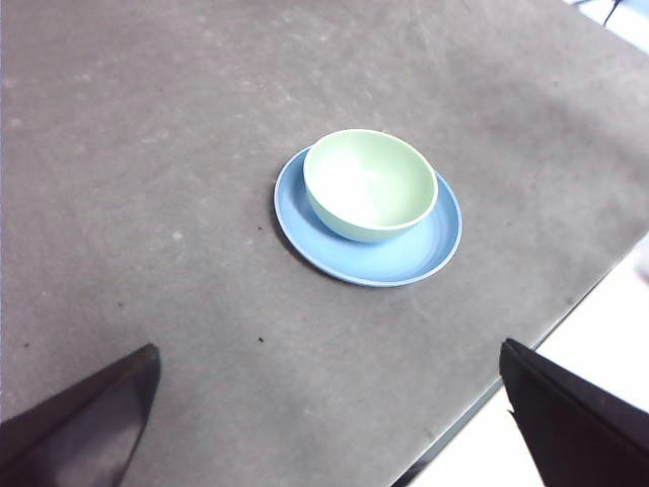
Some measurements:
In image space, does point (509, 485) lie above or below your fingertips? below
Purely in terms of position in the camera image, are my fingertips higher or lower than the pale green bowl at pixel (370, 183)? lower
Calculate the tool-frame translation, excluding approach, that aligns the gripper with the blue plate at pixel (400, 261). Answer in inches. right: 2.7in / down: 4.2in
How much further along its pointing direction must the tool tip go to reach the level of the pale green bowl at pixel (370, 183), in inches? 15.8in
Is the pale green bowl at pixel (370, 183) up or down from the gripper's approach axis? down
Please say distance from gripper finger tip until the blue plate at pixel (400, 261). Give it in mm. 347mm
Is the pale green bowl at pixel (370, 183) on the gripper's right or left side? right
